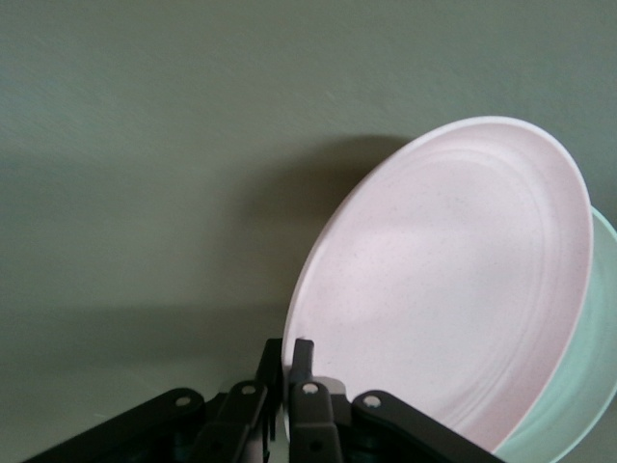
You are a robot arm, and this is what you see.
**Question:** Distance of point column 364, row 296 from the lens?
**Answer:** 17.5 cm from the camera.

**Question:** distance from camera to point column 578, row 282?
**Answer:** Close to 19.7 cm.

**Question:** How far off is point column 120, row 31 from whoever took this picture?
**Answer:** About 17.1 cm from the camera.

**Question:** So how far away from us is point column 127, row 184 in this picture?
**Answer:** 18.5 cm.

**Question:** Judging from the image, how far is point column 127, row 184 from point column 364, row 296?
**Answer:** approx 12.9 cm

